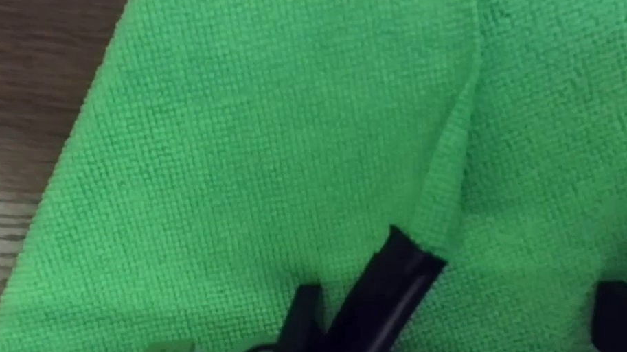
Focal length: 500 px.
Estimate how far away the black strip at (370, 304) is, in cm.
13.3
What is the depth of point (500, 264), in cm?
15.0
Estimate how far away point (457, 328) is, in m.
0.15
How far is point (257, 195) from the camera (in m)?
0.15
